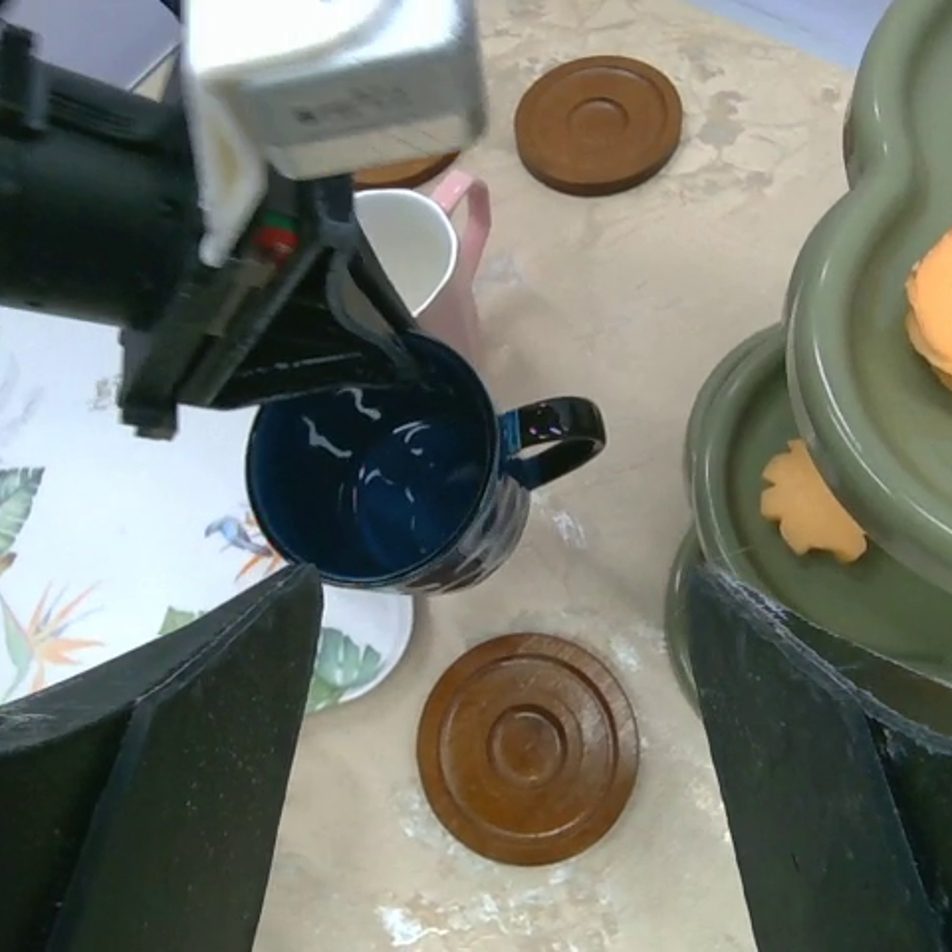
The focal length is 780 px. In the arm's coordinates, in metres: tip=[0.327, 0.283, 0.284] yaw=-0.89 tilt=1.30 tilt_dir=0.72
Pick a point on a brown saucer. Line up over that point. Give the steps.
Brown saucer: pixel (526, 722)
Where the gripper would land: (584, 735)
Error right in the image: about -0.028 m
Error up in the image: about 0.006 m
Image right, in the arm's axes = (cos(yaw), sin(yaw)) = (cos(-0.89), sin(-0.89)) = (0.629, -0.777)
Image up, in the arm's axes = (-sin(yaw), cos(yaw)) = (0.777, 0.629)
Move = error right * image right + error up * image up = -0.028 * (0.629, -0.777) + 0.006 * (0.777, 0.629) = (-0.013, 0.026) m
New position = tip + move = (0.327, 0.283) + (-0.013, 0.026) = (0.314, 0.309) m
Distance to move = sqrt((-0.013)^2 + 0.026^2) = 0.029 m
Lined up already (within 0.02 m)? 0.029 >= 0.02, so no
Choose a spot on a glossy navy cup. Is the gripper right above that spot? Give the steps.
Glossy navy cup: pixel (395, 486)
Where the gripper would land: (584, 735)
Error right in the image: about -0.062 m
Error up in the image: about 0.080 m
Image right, in the arm's axes = (cos(yaw), sin(yaw)) = (cos(-0.89), sin(-0.89)) = (0.629, -0.777)
Image up, in the arm's axes = (-sin(yaw), cos(yaw)) = (0.777, 0.629)
Move = error right * image right + error up * image up = -0.062 * (0.629, -0.777) + 0.080 * (0.777, 0.629) = (0.023, 0.098) m
New position = tip + move = (0.327, 0.283) + (0.023, 0.098) = (0.350, 0.381) m
Distance to move = sqrt(0.023^2 + 0.098^2) = 0.101 m
Lined up (within 0.02 m)? 0.101 >= 0.02, so no
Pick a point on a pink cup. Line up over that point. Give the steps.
Pink cup: pixel (431, 262)
Where the gripper would land: (584, 735)
Error right in the image: about -0.062 m
Error up in the image: about 0.220 m
Image right, in the arm's axes = (cos(yaw), sin(yaw)) = (cos(-0.89), sin(-0.89)) = (0.629, -0.777)
Image up, in the arm's axes = (-sin(yaw), cos(yaw)) = (0.777, 0.629)
Move = error right * image right + error up * image up = -0.062 * (0.629, -0.777) + 0.220 * (0.777, 0.629) = (0.132, 0.187) m
New position = tip + move = (0.327, 0.283) + (0.132, 0.187) = (0.459, 0.470) m
Distance to move = sqrt(0.132^2 + 0.187^2) = 0.229 m
Lined up already (within 0.02 m)? 0.229 >= 0.02, so no
